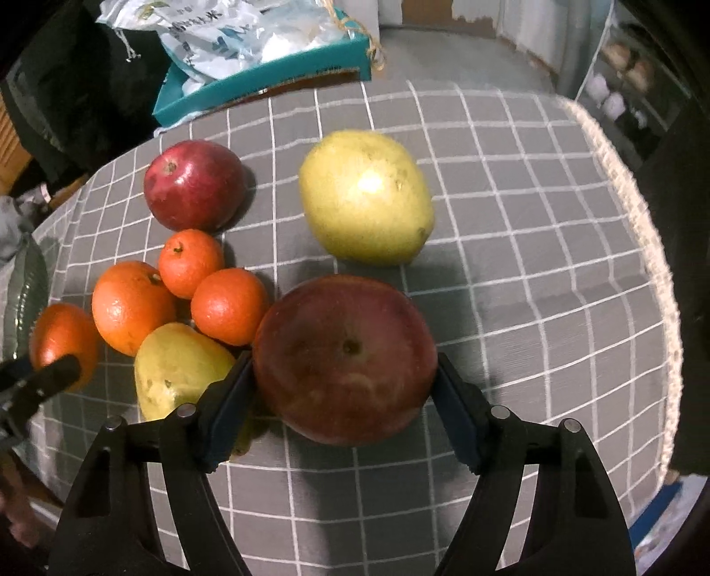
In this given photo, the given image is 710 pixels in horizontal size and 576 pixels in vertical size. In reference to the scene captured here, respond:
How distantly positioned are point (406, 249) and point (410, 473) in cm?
12.3

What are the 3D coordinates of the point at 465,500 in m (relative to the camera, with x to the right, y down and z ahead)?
(0.071, 0.123, 0.110)

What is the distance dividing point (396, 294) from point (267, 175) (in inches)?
5.91

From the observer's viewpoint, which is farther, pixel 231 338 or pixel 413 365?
pixel 231 338

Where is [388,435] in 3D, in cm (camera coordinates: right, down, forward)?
(1.6, 5.3, 8.6)

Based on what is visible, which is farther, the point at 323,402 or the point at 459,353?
the point at 459,353

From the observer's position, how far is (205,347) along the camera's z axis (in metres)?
0.120

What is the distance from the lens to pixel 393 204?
11.8 cm

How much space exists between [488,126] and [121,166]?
37.2 centimetres

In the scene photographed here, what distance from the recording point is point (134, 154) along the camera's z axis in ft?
0.686

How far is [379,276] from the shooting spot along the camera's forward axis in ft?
0.541

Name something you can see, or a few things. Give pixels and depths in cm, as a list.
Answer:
- apple (346,355): 8.6 cm

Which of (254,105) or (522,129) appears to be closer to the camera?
(522,129)

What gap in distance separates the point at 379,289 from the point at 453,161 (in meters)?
0.141

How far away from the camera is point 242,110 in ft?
0.641

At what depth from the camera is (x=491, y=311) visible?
0.484 feet

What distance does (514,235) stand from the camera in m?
0.159

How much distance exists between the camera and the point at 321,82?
33.4 cm
